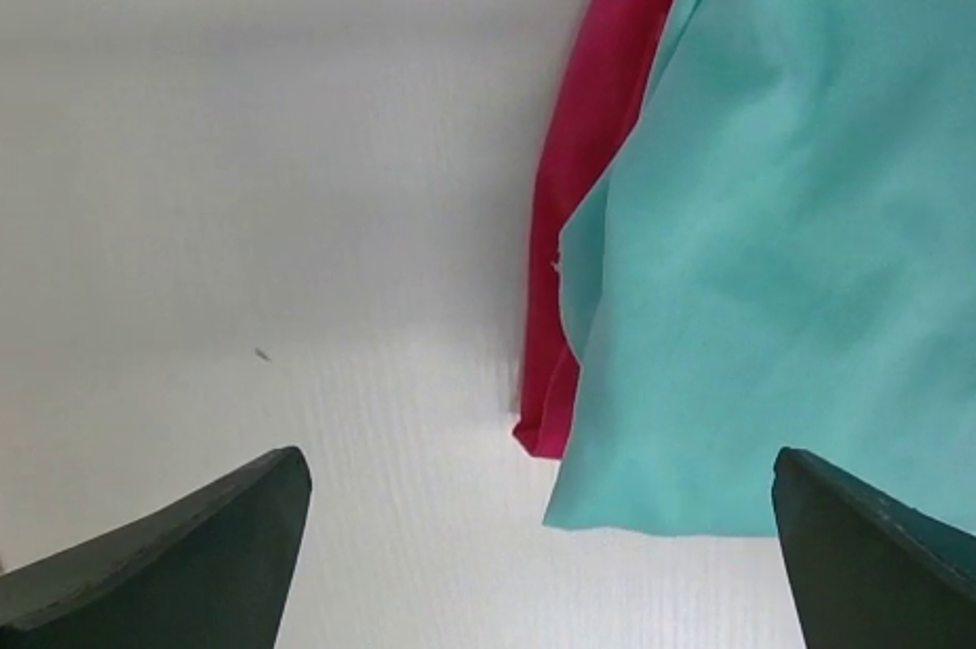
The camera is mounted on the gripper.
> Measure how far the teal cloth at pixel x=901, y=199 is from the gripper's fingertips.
I'd put it at 12.7 cm.
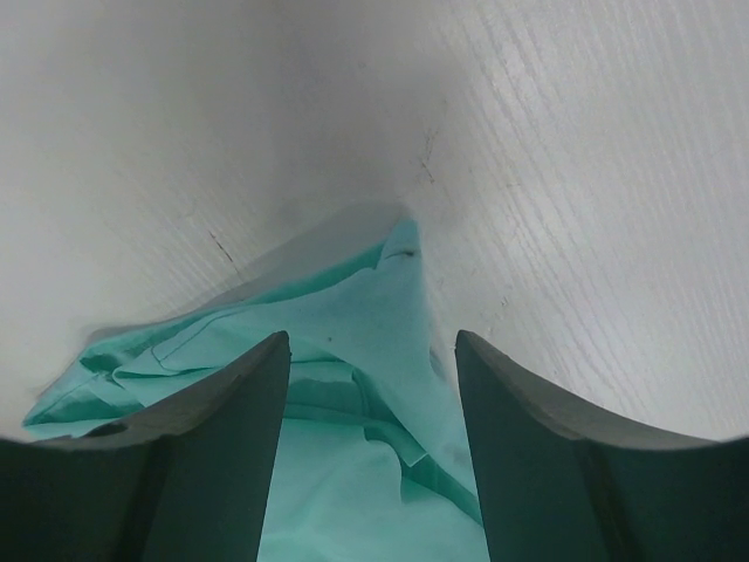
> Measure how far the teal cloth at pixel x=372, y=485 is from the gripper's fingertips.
I'd put it at 8.4 cm.
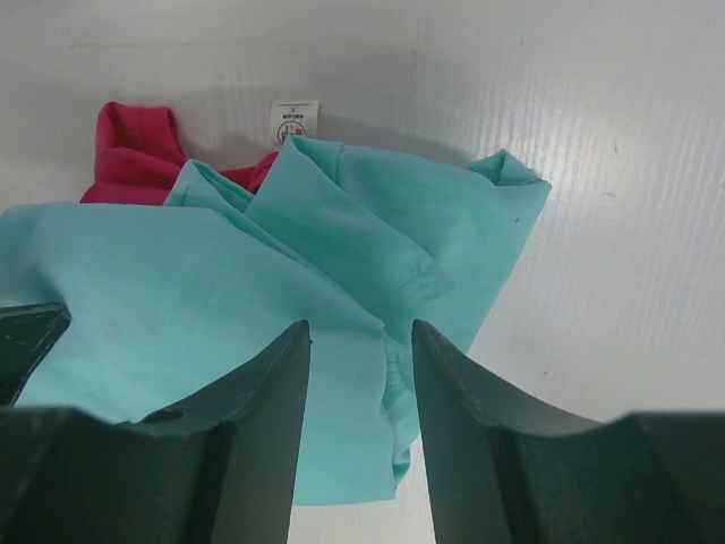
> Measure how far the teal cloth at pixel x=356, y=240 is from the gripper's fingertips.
I'd put it at 5.0 cm.
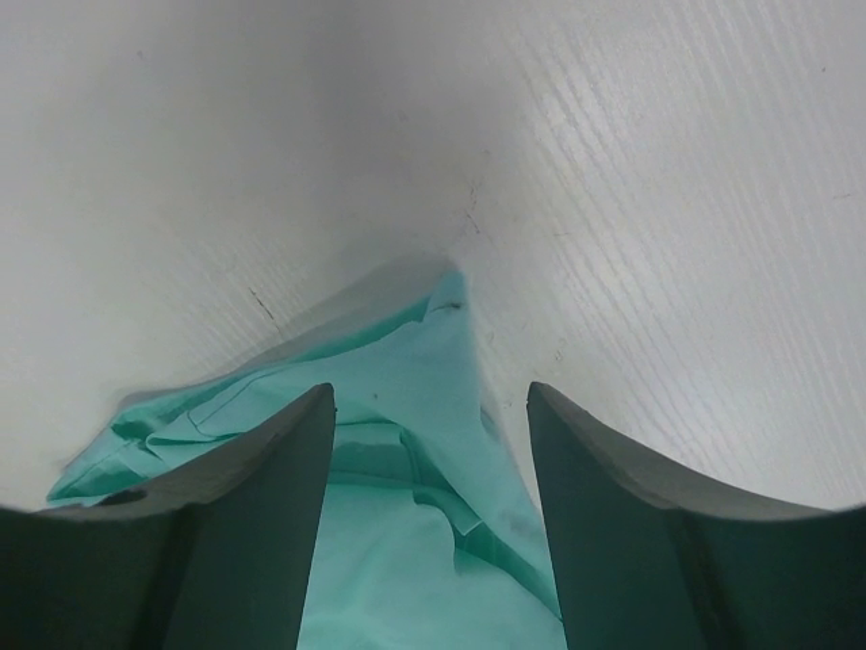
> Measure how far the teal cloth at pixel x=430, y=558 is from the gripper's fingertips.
I'd put it at 9.8 cm.
